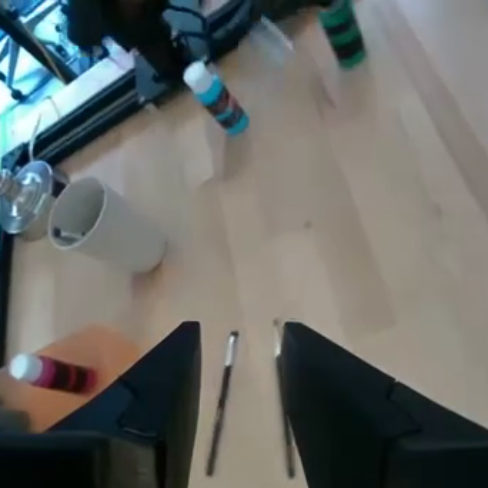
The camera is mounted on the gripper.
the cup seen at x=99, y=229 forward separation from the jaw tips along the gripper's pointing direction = 35 cm.
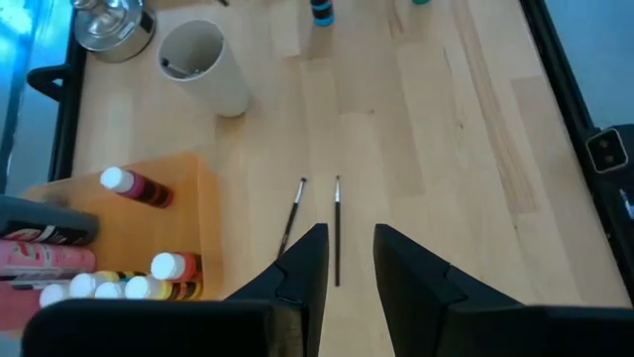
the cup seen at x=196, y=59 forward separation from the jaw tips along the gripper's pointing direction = 35 cm.
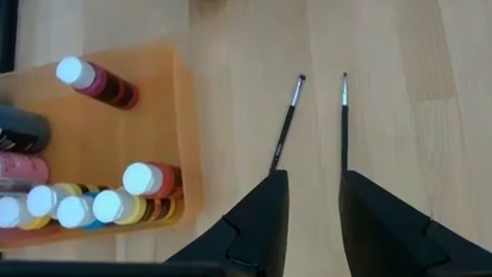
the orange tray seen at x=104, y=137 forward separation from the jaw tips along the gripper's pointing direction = 32 cm.
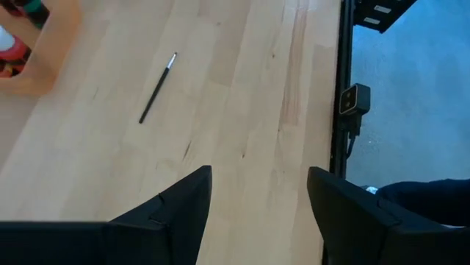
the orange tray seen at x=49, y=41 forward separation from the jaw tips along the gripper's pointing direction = 27 cm.
